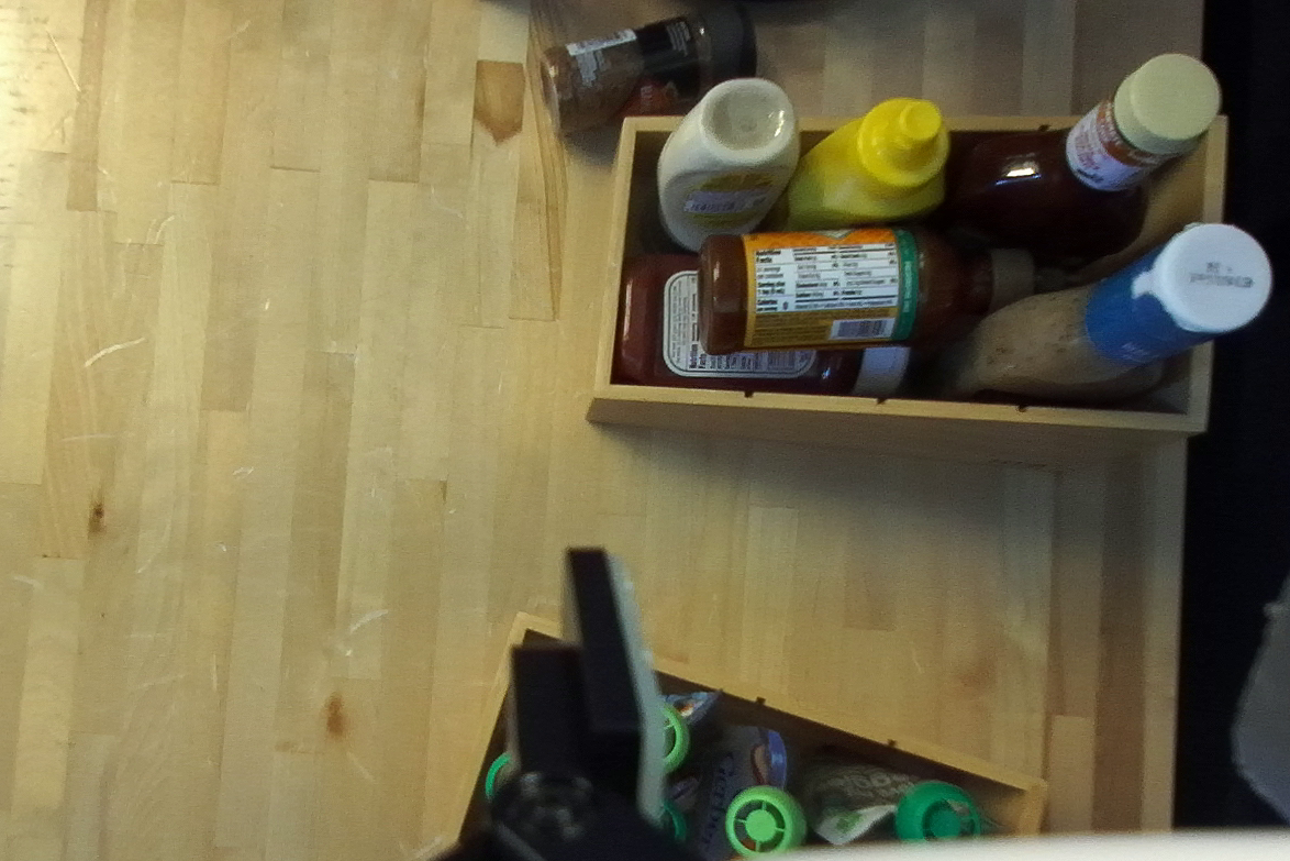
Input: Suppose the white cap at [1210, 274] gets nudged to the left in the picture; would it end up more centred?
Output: yes
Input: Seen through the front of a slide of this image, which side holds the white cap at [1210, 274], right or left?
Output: right
